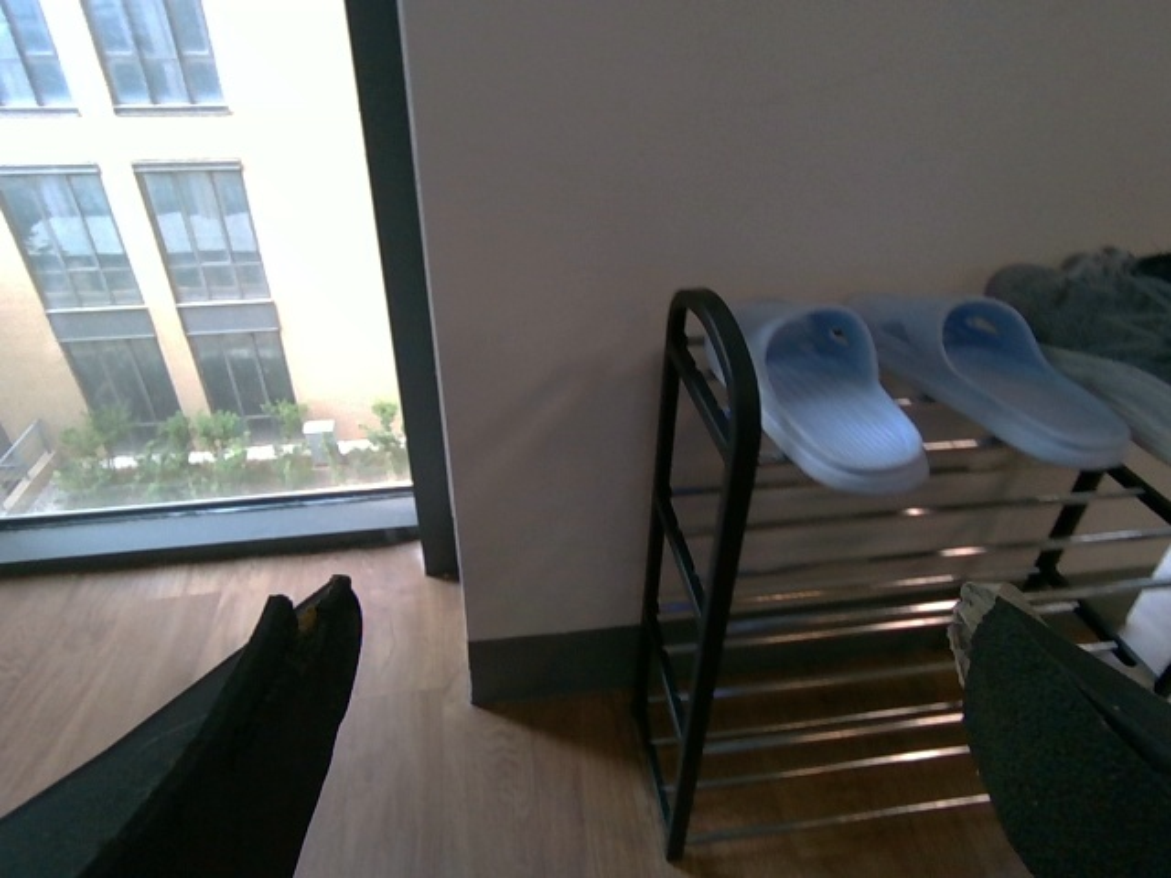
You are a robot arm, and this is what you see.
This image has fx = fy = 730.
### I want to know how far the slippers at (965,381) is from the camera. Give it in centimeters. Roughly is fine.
Approx. 50 cm

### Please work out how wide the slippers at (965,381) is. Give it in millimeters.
Approx. 82 mm

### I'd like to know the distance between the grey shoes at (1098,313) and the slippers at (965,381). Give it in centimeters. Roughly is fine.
Approx. 12 cm

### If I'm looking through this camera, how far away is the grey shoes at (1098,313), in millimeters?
Approx. 515 mm

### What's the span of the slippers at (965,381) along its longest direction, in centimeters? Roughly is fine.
Approx. 20 cm

